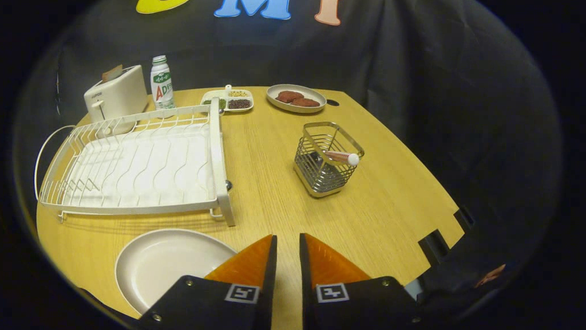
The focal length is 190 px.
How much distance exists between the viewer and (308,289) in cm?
7.3

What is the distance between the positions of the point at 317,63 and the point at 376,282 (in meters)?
1.029

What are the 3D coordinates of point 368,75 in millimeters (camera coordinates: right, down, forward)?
(476, -641, 986)

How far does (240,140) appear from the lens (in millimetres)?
418

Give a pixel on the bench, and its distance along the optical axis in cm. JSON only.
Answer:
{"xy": [275, 191], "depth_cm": 32.4}

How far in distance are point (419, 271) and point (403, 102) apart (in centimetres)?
99.6

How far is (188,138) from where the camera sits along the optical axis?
354mm

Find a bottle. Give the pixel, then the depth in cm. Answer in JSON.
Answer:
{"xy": [162, 83], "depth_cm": 32.9}

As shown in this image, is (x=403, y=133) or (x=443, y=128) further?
(x=403, y=133)

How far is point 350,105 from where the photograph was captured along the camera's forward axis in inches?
27.64

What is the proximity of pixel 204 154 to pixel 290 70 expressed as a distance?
2.400ft

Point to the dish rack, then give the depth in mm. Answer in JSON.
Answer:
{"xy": [141, 165], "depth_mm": 275}

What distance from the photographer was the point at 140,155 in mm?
289

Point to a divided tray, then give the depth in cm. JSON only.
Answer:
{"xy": [229, 100], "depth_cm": 52.1}

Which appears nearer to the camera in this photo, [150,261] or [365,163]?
[150,261]

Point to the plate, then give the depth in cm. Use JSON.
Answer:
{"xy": [163, 265], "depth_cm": 16.5}

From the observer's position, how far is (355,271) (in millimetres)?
84

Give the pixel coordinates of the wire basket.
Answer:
(325, 159)

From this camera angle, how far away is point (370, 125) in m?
0.586

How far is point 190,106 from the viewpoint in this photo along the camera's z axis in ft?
1.038

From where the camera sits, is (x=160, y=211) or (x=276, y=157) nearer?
(x=160, y=211)

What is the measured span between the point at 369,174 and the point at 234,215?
29.1 centimetres

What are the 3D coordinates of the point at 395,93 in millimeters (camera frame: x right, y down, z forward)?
(592, -474, 892)
